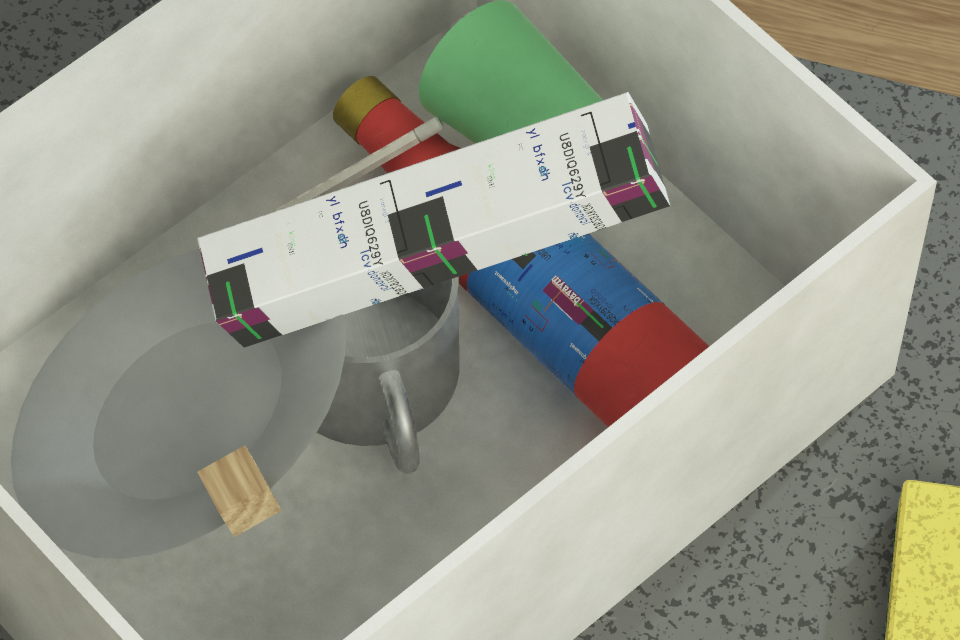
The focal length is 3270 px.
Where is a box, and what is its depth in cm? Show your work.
Position in the image: (433, 221)
Endpoints: (210, 295), (653, 147)
Size in pixels = sqrt((653 - 210)^2 + (295 - 147)^2) = 467 px
True size ≈ 20.5 cm
Depth = focal length * true size / size in pixels = 3270 * 20.5 / 467 = 143.5 cm
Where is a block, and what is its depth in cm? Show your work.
Position in the image: (239, 491)
Endpoints: (221, 458), (257, 523)
Size in pixels = sqrt((257 - 221)^2 + (523 - 458)^2) = 74 px
True size ≈ 3.2 cm
Depth = focal length * true size / size in pixels = 3270 * 3.2 / 74 = 141.4 cm
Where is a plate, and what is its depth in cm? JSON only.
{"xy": [161, 414], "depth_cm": 148.4}
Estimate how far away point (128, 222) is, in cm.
157.2
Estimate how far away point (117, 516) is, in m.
1.448
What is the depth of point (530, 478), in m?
1.534
